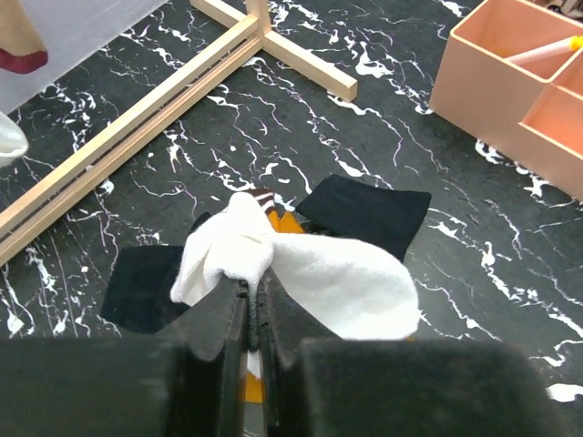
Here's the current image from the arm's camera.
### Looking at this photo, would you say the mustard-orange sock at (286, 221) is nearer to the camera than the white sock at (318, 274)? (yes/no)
no

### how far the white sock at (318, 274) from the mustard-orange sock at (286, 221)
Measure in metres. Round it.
about 0.16 metres

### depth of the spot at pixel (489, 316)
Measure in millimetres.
about 318 millimetres

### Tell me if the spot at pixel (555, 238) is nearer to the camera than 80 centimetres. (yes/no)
yes

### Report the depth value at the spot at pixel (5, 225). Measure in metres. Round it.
about 0.34 metres

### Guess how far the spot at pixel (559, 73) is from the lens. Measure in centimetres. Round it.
about 30 centimetres

